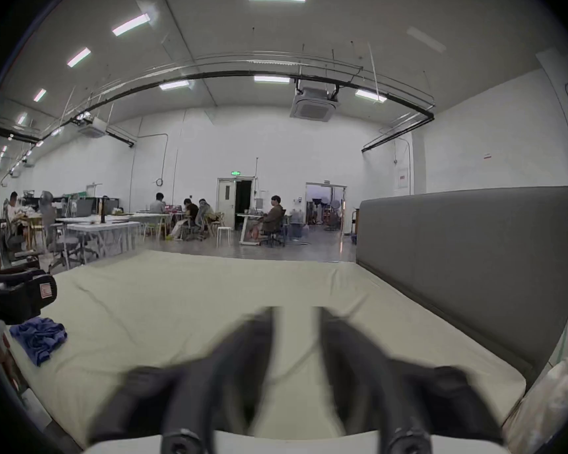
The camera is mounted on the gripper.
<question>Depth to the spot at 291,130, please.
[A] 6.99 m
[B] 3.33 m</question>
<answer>A</answer>
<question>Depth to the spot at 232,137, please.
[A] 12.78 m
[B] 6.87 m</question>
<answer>B</answer>
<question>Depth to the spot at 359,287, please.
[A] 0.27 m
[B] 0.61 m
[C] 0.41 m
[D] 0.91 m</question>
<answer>D</answer>
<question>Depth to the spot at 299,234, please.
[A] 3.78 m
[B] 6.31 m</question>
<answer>B</answer>
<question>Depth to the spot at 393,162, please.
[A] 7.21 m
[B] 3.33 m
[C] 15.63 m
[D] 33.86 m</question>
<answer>A</answer>
